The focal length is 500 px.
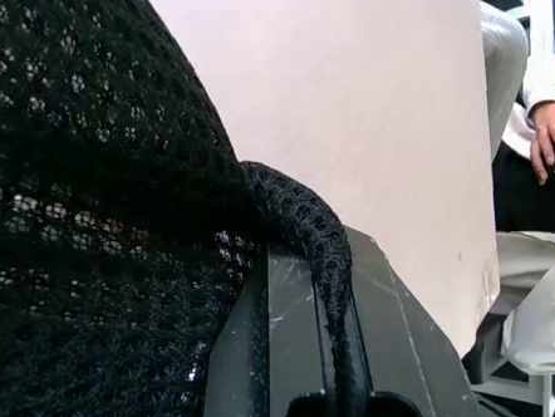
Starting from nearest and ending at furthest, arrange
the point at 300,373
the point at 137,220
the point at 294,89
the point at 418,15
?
the point at 300,373 < the point at 137,220 < the point at 294,89 < the point at 418,15

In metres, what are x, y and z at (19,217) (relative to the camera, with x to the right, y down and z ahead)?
(-0.037, 0.001, 0.071)

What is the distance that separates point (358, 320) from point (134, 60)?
0.156ft

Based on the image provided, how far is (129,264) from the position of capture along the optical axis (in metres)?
0.08

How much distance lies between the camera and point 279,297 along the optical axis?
65 mm

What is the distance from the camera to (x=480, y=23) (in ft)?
1.81

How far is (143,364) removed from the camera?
0.07m

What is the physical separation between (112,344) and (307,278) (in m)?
0.03

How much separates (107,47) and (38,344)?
42mm

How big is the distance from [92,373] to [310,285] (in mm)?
33

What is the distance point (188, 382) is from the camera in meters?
0.07

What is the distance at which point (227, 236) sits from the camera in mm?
88

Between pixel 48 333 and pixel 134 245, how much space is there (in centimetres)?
1.9

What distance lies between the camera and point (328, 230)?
74 millimetres

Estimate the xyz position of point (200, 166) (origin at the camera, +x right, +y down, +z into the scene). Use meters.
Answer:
(-0.012, -0.007, 0.079)

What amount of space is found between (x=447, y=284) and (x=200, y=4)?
35.9 centimetres

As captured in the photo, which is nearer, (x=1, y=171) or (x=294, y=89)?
(x=1, y=171)

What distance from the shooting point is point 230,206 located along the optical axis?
85 mm

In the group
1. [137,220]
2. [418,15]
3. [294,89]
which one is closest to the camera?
[137,220]

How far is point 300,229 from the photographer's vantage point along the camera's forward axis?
7.4 cm

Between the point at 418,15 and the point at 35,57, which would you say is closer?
the point at 35,57

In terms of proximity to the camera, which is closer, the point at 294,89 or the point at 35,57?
the point at 35,57

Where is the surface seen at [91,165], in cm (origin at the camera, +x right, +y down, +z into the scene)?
(-2.7, -0.6, 7.2)
